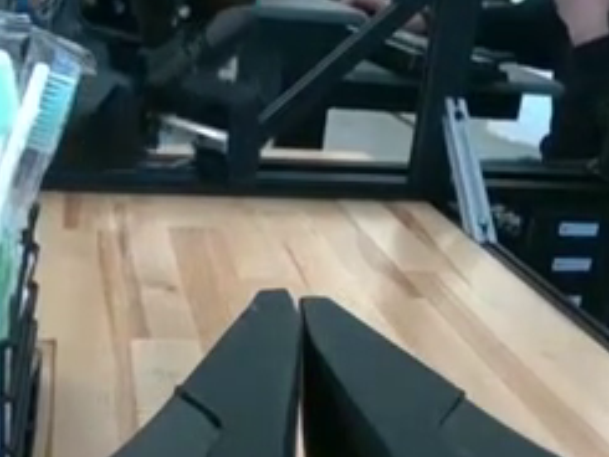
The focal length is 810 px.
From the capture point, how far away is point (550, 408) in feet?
1.652

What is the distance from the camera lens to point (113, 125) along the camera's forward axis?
0.420m

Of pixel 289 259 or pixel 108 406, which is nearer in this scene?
pixel 108 406

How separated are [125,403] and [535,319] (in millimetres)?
322

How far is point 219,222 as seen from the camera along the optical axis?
0.716m

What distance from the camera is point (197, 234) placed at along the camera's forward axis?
2.226 feet

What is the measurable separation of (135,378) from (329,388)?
0.398 metres

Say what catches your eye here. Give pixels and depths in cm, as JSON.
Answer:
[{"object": "station", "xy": [297, 316], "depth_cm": 9.8}]

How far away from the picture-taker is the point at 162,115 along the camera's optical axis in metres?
0.432

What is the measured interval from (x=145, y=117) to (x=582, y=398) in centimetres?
31.6

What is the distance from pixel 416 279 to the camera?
0.657m

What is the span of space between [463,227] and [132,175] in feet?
1.039

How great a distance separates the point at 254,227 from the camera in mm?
714

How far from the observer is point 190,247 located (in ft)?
2.145

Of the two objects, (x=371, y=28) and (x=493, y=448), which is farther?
(x=371, y=28)

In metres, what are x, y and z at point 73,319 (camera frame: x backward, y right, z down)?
(-0.519, -0.152, 0.059)

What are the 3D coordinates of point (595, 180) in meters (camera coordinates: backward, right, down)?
(-0.912, 0.314, -0.054)

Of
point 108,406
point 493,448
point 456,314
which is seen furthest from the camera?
point 456,314
